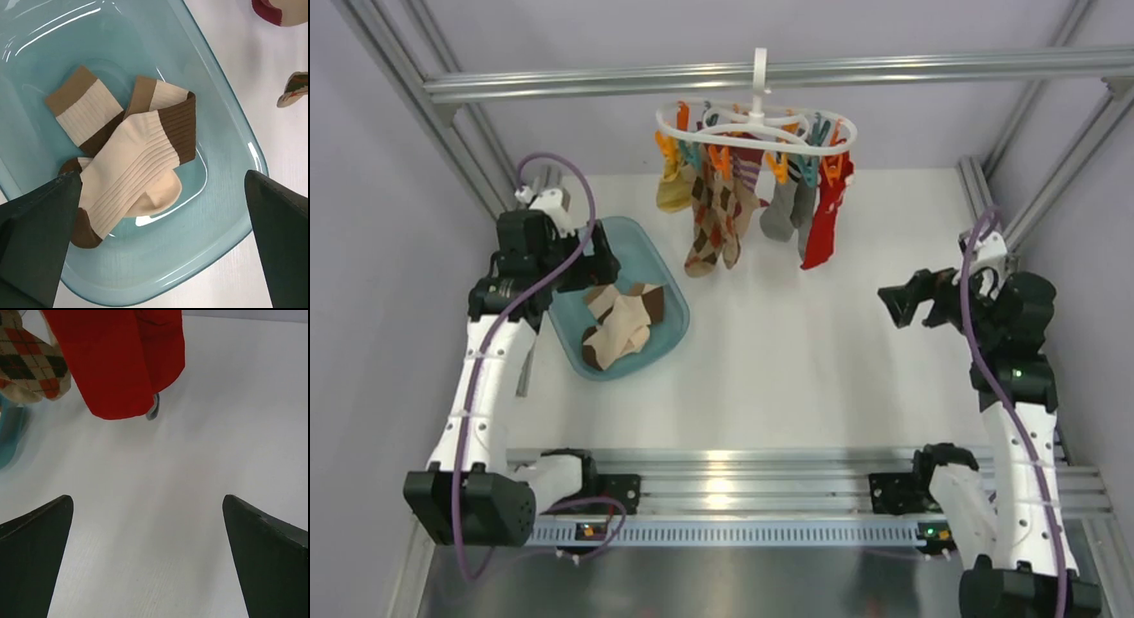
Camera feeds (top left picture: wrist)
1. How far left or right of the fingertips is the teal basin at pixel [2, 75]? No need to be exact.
0.19 meters left
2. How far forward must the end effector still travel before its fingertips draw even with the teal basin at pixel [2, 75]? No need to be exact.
0.20 meters
